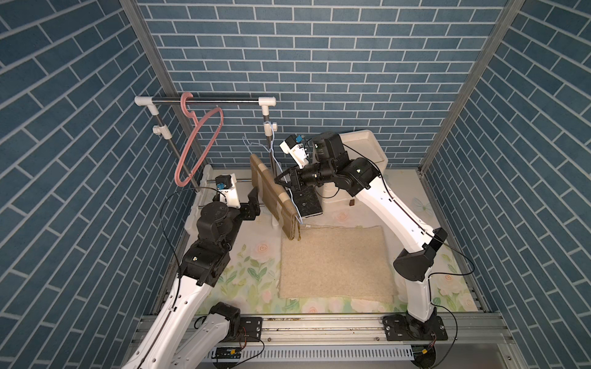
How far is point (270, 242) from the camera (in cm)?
95.2
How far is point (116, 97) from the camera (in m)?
0.670
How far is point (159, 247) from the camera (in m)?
0.860
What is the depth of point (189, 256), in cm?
48.2
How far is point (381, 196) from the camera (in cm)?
49.9
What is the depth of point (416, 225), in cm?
48.8
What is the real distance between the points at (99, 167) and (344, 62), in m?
0.846
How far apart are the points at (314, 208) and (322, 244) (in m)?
0.182
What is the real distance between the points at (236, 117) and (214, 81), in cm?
16.5
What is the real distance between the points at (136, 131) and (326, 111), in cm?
71.8
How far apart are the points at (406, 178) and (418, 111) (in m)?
0.364
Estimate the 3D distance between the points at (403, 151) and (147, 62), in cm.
116.6
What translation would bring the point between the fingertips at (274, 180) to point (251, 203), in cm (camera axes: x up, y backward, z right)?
-6.4, 5.3, -5.3
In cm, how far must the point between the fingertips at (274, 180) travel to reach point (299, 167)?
10.5
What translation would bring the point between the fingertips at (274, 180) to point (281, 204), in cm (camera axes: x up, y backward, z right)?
-7.6, -7.5, 1.2
